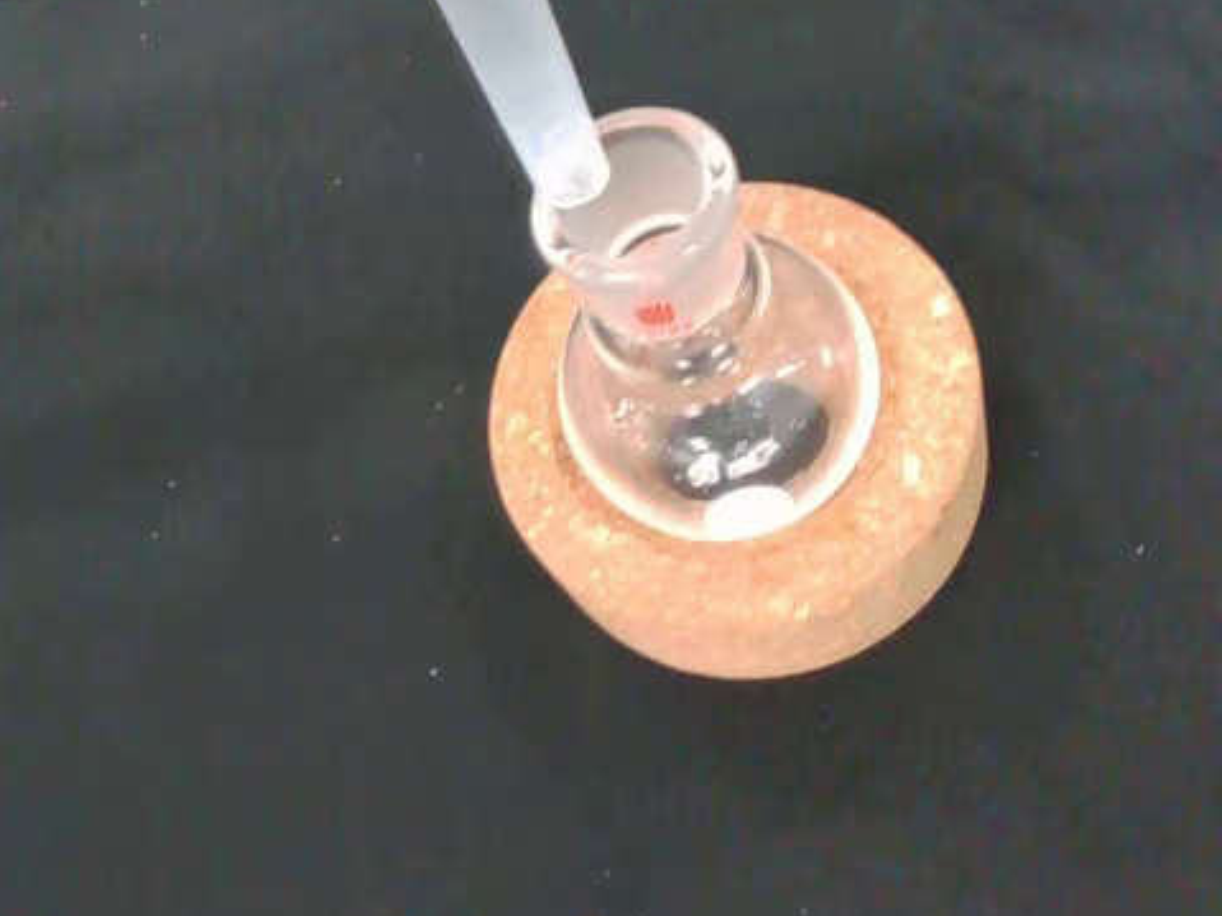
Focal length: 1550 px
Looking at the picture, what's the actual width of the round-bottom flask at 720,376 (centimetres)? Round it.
About 4 centimetres.
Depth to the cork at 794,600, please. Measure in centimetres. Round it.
Approximately 23 centimetres.
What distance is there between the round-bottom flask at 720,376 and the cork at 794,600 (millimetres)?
Estimated: 36 millimetres.
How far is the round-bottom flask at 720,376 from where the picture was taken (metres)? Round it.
The round-bottom flask at 720,376 sits about 0.23 metres away.
